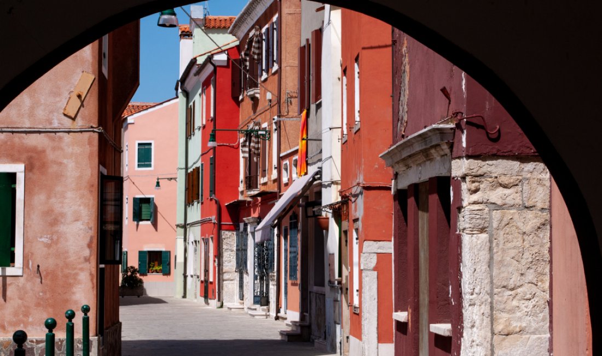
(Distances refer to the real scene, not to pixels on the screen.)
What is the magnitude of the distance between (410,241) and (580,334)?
5509mm

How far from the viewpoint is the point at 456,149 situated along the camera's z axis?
10.1 metres

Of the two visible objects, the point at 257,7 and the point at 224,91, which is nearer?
the point at 257,7

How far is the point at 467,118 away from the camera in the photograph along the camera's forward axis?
9.80m

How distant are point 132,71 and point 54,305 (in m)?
5.34

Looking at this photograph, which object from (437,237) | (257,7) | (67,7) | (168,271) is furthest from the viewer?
(168,271)

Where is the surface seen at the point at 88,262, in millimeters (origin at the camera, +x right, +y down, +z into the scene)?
(-3107, 1236, 14656)

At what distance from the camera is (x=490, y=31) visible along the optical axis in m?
4.56

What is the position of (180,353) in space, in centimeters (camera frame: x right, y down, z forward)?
(-225, 327, 1870)

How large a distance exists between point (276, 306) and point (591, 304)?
2571 centimetres

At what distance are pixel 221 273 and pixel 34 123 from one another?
77.1 ft

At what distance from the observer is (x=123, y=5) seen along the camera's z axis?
435cm

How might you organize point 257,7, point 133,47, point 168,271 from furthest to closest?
1. point 168,271
2. point 257,7
3. point 133,47

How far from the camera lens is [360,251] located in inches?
632

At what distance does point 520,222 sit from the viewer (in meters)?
9.59

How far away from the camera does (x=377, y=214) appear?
15703 millimetres

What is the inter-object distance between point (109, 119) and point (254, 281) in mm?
17498

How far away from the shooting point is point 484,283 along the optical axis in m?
9.60

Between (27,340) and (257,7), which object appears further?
(257,7)

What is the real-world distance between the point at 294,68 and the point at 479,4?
77.8 ft

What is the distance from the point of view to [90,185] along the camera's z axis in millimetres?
14742

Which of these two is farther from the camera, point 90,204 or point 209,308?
point 209,308

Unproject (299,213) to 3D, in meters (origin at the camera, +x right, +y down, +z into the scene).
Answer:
(-0.04, 0.91, 25.83)
